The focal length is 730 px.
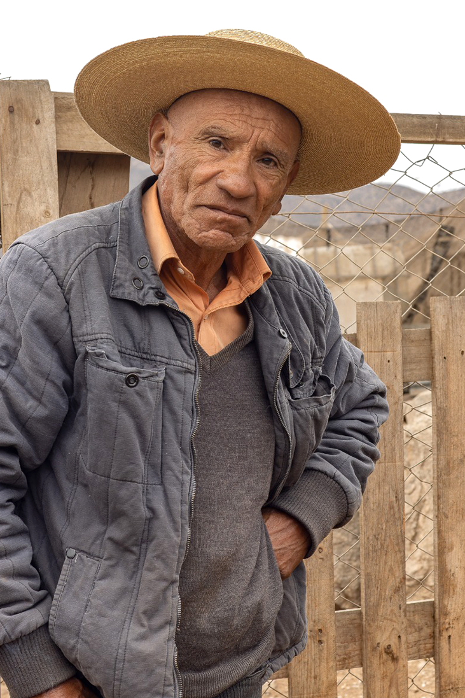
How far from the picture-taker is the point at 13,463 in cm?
143

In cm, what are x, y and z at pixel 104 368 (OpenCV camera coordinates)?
(-26, 4, 146)

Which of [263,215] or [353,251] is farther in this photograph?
[353,251]

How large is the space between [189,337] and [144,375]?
0.49ft

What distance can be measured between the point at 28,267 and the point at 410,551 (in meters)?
3.91

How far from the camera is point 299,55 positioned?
5.51ft

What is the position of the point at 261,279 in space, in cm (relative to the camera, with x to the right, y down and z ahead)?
(7, -18, 182)

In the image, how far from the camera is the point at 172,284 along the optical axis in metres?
1.68

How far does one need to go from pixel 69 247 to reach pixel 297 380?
0.67m

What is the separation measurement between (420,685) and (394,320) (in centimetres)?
250

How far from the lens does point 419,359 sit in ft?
8.73

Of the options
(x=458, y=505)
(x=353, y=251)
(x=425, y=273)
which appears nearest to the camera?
(x=458, y=505)

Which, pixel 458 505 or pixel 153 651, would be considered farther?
pixel 458 505

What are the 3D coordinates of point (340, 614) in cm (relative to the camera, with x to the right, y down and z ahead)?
(39, 96, 261)

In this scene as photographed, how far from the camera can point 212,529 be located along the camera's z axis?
1.62m

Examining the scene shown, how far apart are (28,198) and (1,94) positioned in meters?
0.31

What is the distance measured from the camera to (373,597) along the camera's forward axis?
8.54 ft

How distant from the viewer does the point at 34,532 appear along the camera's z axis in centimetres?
154

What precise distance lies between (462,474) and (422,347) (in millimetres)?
497

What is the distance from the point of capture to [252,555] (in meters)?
1.70

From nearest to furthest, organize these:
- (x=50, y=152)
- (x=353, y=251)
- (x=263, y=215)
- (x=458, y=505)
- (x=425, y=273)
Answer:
1. (x=263, y=215)
2. (x=50, y=152)
3. (x=458, y=505)
4. (x=425, y=273)
5. (x=353, y=251)

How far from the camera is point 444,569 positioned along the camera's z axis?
8.83ft
